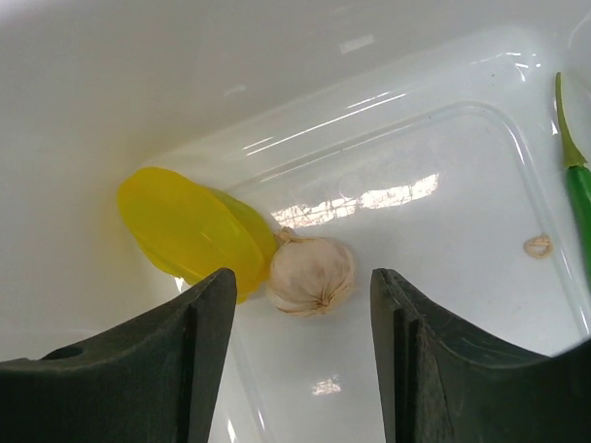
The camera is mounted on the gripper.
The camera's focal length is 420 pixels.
A string stretched from the spot at <411, 123> to the spot at <281, 277> would measure 0.116m.
The spot at <466, 208> lies at roughly 0.235m from the camera.
The depth at the spot at <118, 249> is 0.240m.
The distance between the lens and the spot at <41, 270> is 0.189m.
Measured from the camera, the spot at <544, 94> is 0.225m away.
